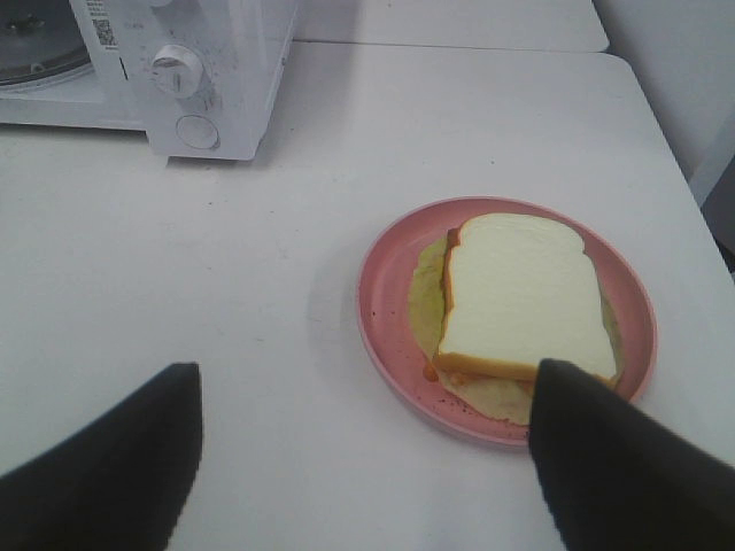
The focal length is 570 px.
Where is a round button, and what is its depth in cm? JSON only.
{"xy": [198, 132], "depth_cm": 50.4}
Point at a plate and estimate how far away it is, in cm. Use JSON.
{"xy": [386, 272], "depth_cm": 44.4}
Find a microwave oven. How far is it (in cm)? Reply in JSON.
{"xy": [185, 71], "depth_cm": 44.3}
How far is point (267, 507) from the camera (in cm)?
33.6
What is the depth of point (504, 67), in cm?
67.2
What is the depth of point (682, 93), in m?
0.60
